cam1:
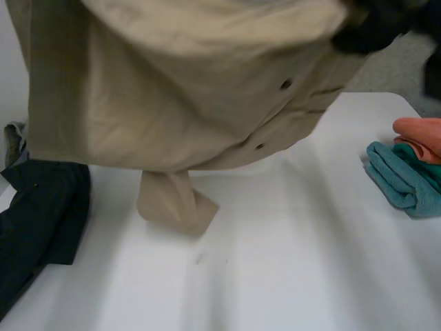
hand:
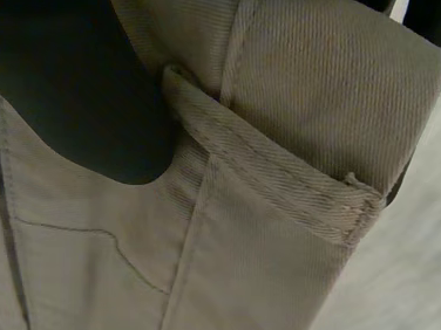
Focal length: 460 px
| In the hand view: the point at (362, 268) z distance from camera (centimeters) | 65 |
